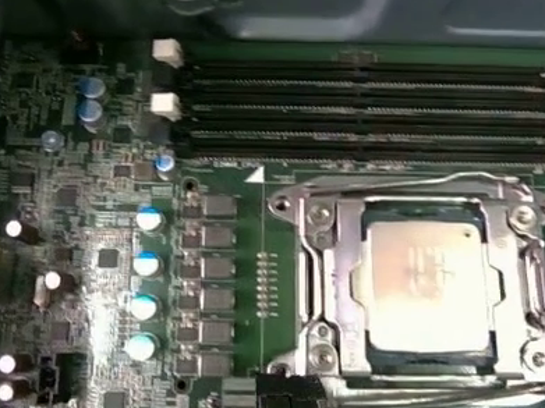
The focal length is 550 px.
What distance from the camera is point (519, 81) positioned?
20.4cm

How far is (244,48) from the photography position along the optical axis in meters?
0.207

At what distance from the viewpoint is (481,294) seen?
0.602 ft

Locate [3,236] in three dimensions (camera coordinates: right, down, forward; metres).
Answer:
(-0.093, 0.011, 0.187)

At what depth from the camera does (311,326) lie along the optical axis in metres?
0.181

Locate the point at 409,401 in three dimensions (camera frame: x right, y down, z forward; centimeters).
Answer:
(4.4, 6.4, 18.1)

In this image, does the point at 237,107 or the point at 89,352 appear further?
the point at 237,107

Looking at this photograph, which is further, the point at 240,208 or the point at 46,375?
the point at 240,208

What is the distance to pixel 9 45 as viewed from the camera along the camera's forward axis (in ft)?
0.664

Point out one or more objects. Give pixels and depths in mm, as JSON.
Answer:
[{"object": "green board", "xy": [109, 263], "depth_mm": 186}, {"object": "cpu cover", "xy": [328, 263], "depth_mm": 185}]

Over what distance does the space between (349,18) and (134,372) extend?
14.5 cm

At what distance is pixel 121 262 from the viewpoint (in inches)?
7.38

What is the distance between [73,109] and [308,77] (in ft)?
0.287

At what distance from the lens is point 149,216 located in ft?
0.599

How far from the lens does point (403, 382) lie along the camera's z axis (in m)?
0.180

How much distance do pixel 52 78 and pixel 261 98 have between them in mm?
78

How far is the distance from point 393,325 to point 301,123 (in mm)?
76
